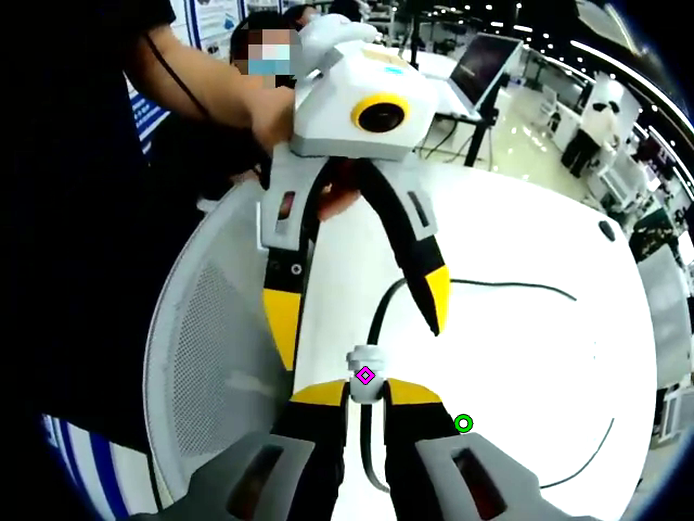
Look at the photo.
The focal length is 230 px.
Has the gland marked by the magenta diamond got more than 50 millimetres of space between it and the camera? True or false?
true
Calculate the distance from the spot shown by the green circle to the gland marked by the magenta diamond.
about 259 millimetres
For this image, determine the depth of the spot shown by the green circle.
about 248 millimetres
